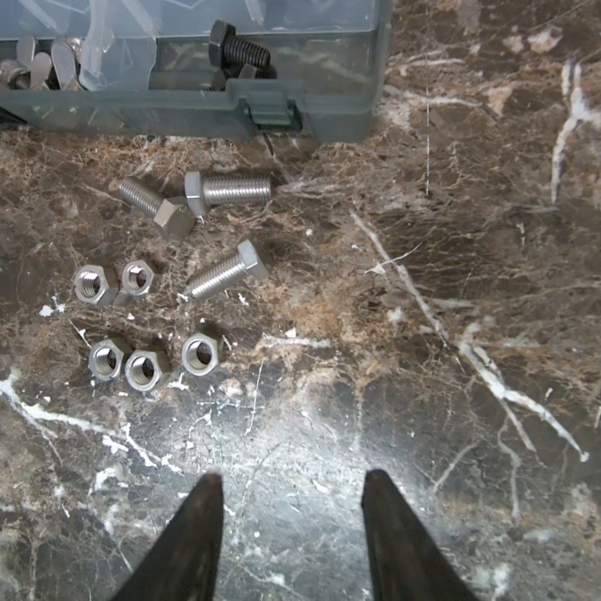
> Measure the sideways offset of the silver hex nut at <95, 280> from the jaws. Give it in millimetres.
Probably 138 mm left.
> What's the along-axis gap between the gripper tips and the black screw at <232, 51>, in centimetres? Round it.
17 cm ahead.
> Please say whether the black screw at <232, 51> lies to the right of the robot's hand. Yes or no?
no
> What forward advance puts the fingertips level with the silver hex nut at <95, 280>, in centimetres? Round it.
15 cm more.
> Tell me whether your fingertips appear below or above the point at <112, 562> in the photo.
In the photo, the fingertips are above the point at <112, 562>.
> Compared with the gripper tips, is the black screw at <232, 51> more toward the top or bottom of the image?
The black screw at <232, 51> is nearer the top of the image than the gripper tips.
